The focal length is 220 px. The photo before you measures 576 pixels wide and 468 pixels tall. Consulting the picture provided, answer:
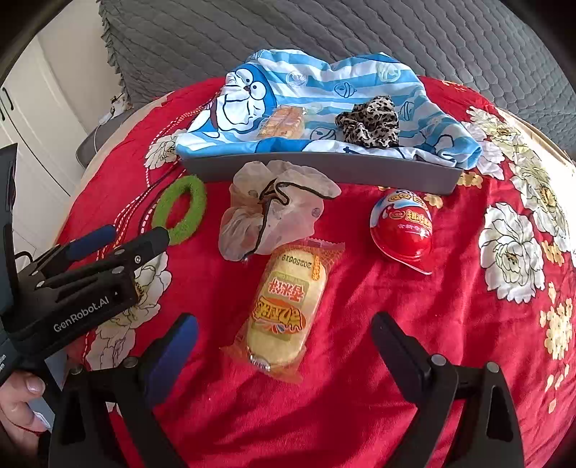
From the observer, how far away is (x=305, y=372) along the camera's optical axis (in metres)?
0.134

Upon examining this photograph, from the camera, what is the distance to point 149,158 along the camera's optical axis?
0.907ft

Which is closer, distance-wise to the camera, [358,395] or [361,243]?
[358,395]

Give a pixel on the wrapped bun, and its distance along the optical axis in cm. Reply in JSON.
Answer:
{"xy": [284, 306], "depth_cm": 13.4}

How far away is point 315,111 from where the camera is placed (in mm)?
272

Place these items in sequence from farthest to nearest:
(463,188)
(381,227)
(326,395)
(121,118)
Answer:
(121,118) → (463,188) → (381,227) → (326,395)

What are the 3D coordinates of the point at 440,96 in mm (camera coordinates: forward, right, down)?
(257, 289, -291)

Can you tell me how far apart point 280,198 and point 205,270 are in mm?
93

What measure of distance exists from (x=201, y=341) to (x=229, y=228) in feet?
0.304

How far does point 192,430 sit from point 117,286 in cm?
12.6

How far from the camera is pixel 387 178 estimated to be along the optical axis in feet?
0.604

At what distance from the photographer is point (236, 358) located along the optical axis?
12.9 cm

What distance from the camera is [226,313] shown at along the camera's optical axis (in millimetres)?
163

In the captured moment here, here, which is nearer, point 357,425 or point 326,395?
point 357,425

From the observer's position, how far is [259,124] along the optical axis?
0.273 m

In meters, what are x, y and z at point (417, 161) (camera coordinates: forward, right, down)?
(0.159, 0.117, -0.081)

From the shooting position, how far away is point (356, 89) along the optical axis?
0.263 m

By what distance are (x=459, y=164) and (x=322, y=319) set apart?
0.182m
